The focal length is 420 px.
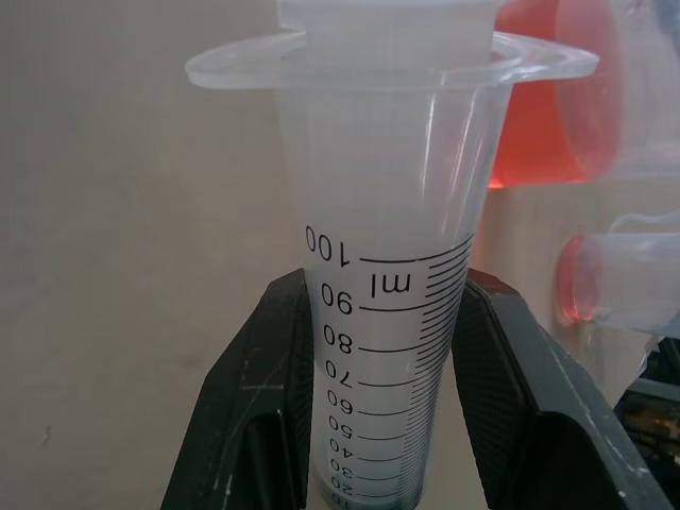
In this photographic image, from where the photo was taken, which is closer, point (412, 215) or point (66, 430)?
point (412, 215)

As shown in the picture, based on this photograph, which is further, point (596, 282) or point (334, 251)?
point (596, 282)

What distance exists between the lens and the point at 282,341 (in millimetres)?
69

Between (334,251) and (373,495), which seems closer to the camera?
(334,251)

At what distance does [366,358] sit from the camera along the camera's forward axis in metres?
0.079

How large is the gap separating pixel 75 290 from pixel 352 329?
0.063 meters

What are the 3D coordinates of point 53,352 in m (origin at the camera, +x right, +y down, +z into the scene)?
(-0.062, 0.021, 0.091)

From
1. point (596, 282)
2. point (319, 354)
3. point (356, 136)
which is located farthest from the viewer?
point (596, 282)

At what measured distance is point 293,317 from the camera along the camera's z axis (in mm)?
74

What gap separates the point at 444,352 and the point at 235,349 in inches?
1.65

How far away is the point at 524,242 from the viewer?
0.818ft

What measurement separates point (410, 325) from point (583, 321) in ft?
0.918

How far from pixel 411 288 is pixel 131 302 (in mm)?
68

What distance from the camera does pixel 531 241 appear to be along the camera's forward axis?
25.6 cm

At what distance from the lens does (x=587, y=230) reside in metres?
0.314

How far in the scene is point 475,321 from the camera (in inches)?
3.03

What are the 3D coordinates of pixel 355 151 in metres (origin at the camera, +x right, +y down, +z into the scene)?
(0.003, -0.016, 0.062)

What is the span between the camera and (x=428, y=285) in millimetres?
71

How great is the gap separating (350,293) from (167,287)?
5.4 centimetres

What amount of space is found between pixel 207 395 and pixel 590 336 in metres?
0.346

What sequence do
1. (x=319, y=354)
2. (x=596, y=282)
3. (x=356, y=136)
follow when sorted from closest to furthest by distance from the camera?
(x=356, y=136) < (x=319, y=354) < (x=596, y=282)

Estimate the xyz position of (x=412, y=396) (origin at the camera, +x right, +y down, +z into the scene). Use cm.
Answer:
(1.5, 2.9, 8.6)

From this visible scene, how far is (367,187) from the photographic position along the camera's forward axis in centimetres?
6.3
